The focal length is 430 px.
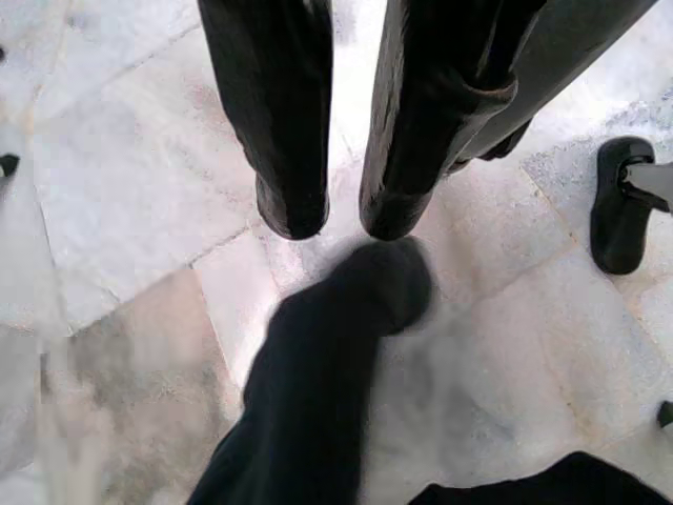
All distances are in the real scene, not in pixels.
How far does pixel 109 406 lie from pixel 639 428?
776 millimetres

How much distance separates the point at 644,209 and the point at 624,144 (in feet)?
0.302

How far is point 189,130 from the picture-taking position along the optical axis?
2.140ft

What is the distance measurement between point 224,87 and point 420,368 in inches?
22.57

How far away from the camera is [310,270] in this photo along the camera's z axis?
2.205ft

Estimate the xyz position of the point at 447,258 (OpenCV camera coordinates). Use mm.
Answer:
(150, 15, 586)

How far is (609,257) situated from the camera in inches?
22.22

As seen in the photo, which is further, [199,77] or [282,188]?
[199,77]

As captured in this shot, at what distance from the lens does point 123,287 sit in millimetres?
661

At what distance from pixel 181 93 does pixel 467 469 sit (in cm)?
68.6

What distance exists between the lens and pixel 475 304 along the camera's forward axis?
0.587 m

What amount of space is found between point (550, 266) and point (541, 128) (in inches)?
7.51

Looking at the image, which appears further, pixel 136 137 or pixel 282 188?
pixel 136 137

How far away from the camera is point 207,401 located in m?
0.674

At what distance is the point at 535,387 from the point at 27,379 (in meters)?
0.758

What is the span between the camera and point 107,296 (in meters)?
0.661

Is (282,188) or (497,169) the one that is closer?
(282,188)

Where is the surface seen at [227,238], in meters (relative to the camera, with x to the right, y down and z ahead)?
(-0.171, -0.014, 0.662)

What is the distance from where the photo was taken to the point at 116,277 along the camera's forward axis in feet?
2.163

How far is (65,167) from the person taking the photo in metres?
0.650

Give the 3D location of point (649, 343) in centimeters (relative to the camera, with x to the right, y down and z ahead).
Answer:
(42.5, 13.1, 58.2)
